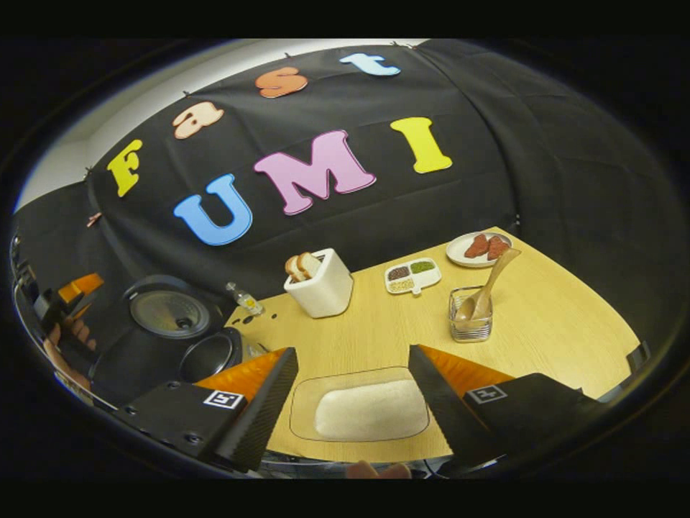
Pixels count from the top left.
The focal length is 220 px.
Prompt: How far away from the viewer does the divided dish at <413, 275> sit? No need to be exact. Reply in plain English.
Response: The camera sees the divided dish at <413, 275> at a depth of 603 mm.

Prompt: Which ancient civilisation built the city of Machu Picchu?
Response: The Inca civilisation

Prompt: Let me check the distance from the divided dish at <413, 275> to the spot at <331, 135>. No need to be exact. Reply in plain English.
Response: The spot at <331, 135> lies at a distance from the divided dish at <413, 275> of about 577 mm.

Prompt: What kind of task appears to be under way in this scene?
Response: The setup suggests a food preparation task, such as assembling a meal with bread.

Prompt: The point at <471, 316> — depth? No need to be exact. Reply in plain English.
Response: The point at <471, 316> appears at a camera distance of 307 mm.

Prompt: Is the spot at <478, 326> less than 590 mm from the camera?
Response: Yes.

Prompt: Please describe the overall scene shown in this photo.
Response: A fisheye view shows a light wooden table set with food items, including bread slices in a white holder, a divided dish, a plate of reddish-brown food, and a wooden utensil in a square container. Behind the table, colourful letters spelling "Fast UMI" are attached to a black cloth backdrop. Two black and orange gripper jaws extend into the foreground.

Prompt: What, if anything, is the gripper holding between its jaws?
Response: Nothing; the jaws are open.

